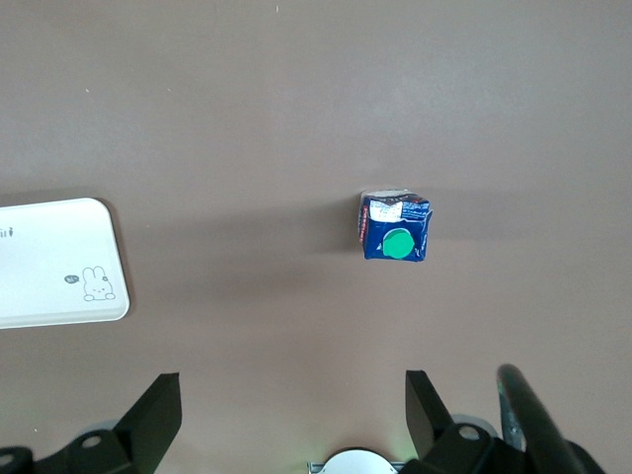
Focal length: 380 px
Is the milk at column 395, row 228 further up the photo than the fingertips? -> yes
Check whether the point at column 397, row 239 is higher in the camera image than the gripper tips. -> yes
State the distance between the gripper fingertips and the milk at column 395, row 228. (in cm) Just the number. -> 30.4
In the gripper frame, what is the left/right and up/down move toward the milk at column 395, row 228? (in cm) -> 10.2 right; 3.9 up
